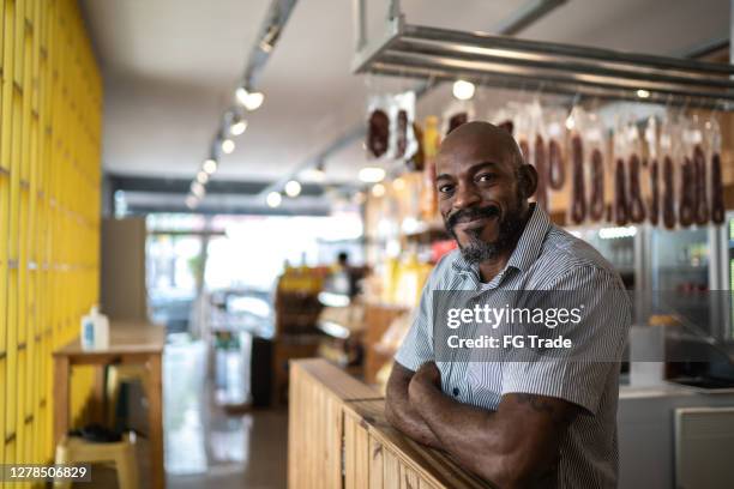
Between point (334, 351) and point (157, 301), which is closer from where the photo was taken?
point (334, 351)

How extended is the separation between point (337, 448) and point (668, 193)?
2.63 metres

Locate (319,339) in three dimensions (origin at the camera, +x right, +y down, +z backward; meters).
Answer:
(-0.61, 1.23, -8.18)

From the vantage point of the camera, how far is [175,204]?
15.8 meters

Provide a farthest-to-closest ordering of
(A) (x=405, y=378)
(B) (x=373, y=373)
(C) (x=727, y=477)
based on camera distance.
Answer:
1. (B) (x=373, y=373)
2. (C) (x=727, y=477)
3. (A) (x=405, y=378)

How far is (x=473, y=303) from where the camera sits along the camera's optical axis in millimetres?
1686

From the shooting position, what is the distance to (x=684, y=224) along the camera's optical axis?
3.74m

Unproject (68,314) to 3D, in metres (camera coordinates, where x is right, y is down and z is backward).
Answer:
(-2.18, 0.51, -4.64)

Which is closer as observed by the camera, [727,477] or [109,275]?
[727,477]

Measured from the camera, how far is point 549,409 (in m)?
1.32

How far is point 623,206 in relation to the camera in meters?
3.75

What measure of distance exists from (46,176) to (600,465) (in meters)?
3.34

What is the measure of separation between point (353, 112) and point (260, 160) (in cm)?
366

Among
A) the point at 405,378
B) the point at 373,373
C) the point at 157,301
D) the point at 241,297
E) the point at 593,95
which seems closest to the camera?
the point at 405,378

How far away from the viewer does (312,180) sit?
14.0m

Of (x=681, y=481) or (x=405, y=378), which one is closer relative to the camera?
(x=405, y=378)

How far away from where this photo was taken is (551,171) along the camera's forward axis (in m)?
3.53

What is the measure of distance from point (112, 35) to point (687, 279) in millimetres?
5231

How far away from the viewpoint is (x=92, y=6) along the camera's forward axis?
15.8 ft

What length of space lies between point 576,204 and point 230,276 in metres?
14.5

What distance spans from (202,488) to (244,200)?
12.4 m

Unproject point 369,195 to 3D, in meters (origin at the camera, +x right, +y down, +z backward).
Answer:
(0.07, -1.10, -14.30)

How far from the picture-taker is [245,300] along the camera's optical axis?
11203 mm
